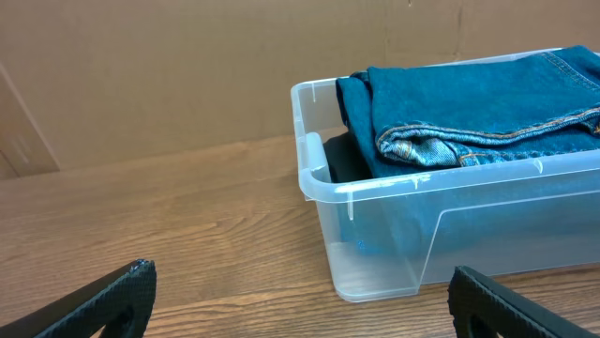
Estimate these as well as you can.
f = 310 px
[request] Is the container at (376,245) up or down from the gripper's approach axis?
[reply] It's down.
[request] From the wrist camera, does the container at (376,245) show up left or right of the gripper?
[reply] Right, judging by the image.
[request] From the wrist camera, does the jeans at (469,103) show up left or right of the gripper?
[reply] Right, judging by the image.
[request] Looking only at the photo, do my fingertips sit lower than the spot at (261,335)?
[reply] No.
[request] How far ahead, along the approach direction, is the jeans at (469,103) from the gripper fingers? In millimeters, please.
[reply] 219 mm along the approach axis.
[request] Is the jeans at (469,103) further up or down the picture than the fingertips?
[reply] The jeans at (469,103) is further up in the picture.
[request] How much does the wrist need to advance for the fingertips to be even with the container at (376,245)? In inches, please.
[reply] It's 4.4 in.
